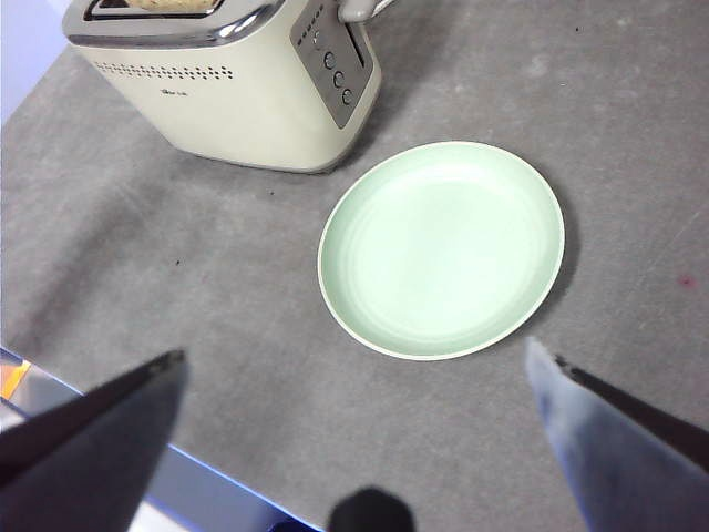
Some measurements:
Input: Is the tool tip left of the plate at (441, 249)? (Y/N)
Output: Y.
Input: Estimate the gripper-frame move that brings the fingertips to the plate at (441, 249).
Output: 6.6 cm right / 6.6 cm down / 27.5 cm forward.
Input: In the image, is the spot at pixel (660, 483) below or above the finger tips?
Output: Below.
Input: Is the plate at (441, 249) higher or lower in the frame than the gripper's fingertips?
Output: Higher.
